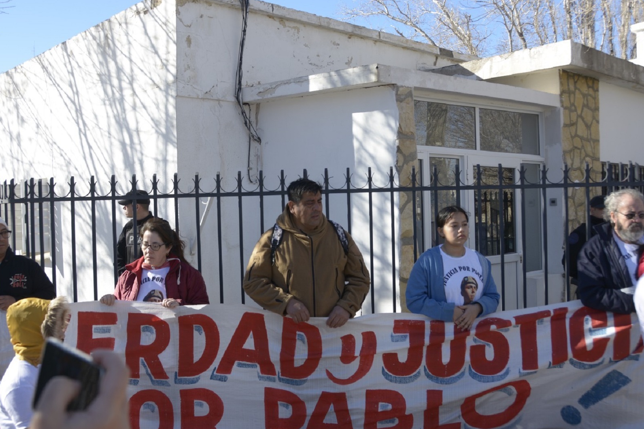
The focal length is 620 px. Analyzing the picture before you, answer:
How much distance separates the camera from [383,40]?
367 inches

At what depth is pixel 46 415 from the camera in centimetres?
109

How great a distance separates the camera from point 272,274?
3.94 metres

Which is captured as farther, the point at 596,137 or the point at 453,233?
the point at 596,137

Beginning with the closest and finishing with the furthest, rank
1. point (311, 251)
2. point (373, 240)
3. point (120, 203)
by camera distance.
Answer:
point (311, 251)
point (120, 203)
point (373, 240)

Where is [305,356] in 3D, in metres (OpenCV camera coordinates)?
(-0.10, 0.92, 4.02)

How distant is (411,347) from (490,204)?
434 centimetres

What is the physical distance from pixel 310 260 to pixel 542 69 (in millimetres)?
5623

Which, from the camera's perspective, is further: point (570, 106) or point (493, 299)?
point (570, 106)

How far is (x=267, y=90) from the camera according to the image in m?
7.44

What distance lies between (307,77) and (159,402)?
4228mm

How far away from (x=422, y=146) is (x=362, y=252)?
1.48 m

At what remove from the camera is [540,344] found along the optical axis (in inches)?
161

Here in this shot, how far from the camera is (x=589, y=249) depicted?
393 cm

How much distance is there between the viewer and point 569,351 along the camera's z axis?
406 centimetres

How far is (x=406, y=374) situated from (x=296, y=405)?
74 centimetres

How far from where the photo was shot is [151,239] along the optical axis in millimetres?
4074

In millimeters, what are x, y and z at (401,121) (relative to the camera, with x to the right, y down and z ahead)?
(852, -995, 6656)

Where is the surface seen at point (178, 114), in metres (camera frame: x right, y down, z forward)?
(-1.66, -1.15, 7.16)

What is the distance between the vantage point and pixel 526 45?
71.4 ft

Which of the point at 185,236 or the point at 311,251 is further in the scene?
the point at 185,236

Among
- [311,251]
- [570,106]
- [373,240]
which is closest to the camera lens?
[311,251]

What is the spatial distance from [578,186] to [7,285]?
3.95 meters
